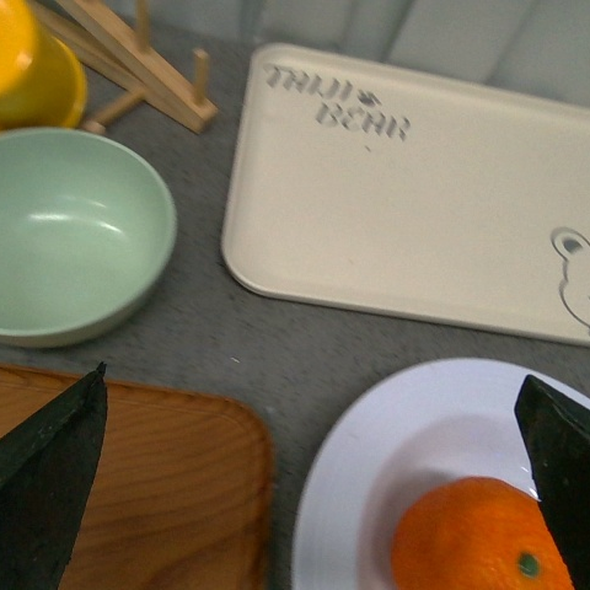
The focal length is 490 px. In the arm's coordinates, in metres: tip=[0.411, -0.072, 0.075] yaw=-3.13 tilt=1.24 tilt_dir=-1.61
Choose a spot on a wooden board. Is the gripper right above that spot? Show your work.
Wooden board: pixel (177, 513)
Going straight down, the gripper lands at: (225, 573)
Gap right in the image ≈ -0.026 m
Gap up in the image ≈ 0.025 m
Image right, in the arm's axes = (cos(yaw), sin(yaw)) = (cos(-3.13), sin(-3.13)) = (-1.000, -0.012)
Image up, in the arm's axes = (-sin(yaw), cos(yaw)) = (0.012, -1.000)
Move = gap right × image right + gap up × image up = -0.026 × (-1.000, -0.012) + 0.025 × (0.012, -1.000) = (0.026, -0.025) m
Goal = tip + move = (0.411, -0.072) + (0.026, -0.025) = (0.437, -0.097) m
Distance to move = √(0.026² + (-0.025)²) = 0.036 m
Lined up (within 0.02 m)? 0.036 ≥ 0.02, so no
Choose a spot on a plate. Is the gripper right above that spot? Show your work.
Plate: pixel (433, 424)
Going straight down, the gripper lands at: (225, 573)
Gap right in the image ≈ 0.108 m
Gap up in the image ≈ 0.074 m
Image right, in the arm's axes = (cos(yaw), sin(yaw)) = (cos(-3.13), sin(-3.13)) = (-1.000, -0.012)
Image up, in the arm's axes = (-sin(yaw), cos(yaw)) = (0.012, -1.000)
Move = gap right × image right + gap up × image up = 0.108 × (-1.000, -0.012) + 0.074 × (0.012, -1.000) = (-0.107, -0.075) m
Goal = tip + move = (0.411, -0.072) + (-0.107, -0.075) = (0.304, -0.147) m
Distance to move = √((-0.107)² + (-0.075)²) = 0.131 m
Lined up (within 0.02 m)? 0.131 ≥ 0.02, so no
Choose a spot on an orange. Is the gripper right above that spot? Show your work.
Orange: pixel (475, 534)
Going straight down, the gripper lands at: (225, 573)
Gap right in the image ≈ 0.094 m
Gap up in the image ≈ 0.006 m
Image right, in the arm's axes = (cos(yaw), sin(yaw)) = (cos(-3.13), sin(-3.13)) = (-1.000, -0.012)
Image up, in the arm's axes = (-sin(yaw), cos(yaw)) = (0.012, -1.000)
Move = gap right × image right + gap up × image up = 0.094 × (-1.000, -0.012) + 0.006 × (0.012, -1.000) = (-0.094, -0.007) m
Goal = tip + move = (0.411, -0.072) + (-0.094, -0.007) = (0.317, -0.079) m
Distance to move = √((-0.094)² + (-0.007)²) = 0.094 m
Lined up (within 0.02 m)? 0.094 ≥ 0.02, so no
